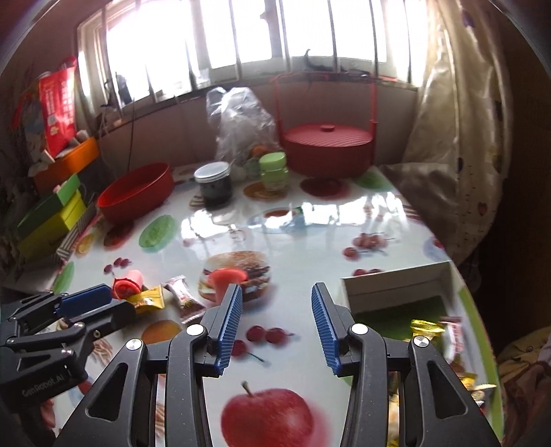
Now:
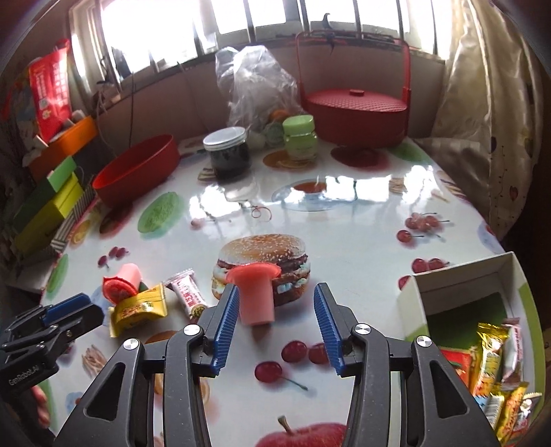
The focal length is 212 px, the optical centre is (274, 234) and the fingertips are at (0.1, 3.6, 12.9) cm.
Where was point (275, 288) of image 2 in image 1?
[244, 289]
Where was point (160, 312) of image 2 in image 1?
[159, 305]
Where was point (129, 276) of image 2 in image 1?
[135, 278]
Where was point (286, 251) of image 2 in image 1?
[254, 263]
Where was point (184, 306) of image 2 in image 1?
[177, 301]
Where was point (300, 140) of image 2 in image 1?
[273, 174]
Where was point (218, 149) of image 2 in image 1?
[206, 182]
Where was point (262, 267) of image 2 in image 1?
[233, 272]
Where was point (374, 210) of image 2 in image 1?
[328, 232]
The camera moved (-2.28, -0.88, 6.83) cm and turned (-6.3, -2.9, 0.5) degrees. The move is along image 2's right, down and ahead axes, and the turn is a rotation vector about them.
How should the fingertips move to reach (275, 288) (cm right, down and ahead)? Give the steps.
In image 1: (244, 289)
Lens distortion: small
Without the rotation = (244, 289) rotated by (6.3, 2.9, -0.5) degrees = (256, 265)
Parallax in y = 265 - 288 = -23 px
Pixels from centre = 265 - 234 = 31 px
Depth = (focal length * move down - pixels from centre * move ahead) / parallax = (212 * (-0.88) - 31 * 6.83) / (-23) = (-186.56 - 211.73) / (-23) = -398.29 / (-23) = 17.3 cm
Right of the camera = (x - centre x) * depth / focal length = (275 - 274) * 17.3 / 212 = 0.1 cm
Down from the camera = (y - centre y) * depth / focal length = (288 - 234) * 17.3 / 212 = 4.4 cm
Offset = (right, down, depth) - fingertips = (0.1, 4.4, 17.3) - (0.1, 3.6, 12.9) = (0.0, 0.8, 4.4) cm
Between the fingers? no
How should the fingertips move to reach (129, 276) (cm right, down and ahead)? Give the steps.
In image 1: (135, 278)
Lens distortion: too large to triangulate
Estimated depth ≈ 17.5 cm
Right of the camera ≈ -14.7 cm
Down from the camera ≈ 4.3 cm
Offset = (right, down, depth) - fingertips = (-14.7, 4.3, 17.5) - (0.1, 3.6, 12.9) = (-14.8, 0.7, 4.6) cm
Between the fingers? no
